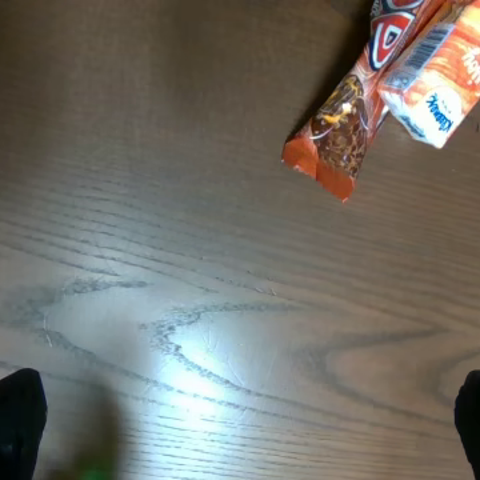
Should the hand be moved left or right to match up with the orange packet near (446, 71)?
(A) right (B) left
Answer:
A
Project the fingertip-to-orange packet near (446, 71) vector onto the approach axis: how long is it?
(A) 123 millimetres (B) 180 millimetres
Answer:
B
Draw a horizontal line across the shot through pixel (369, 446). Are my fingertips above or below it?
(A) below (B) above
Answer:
B
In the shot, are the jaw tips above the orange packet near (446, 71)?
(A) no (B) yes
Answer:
A
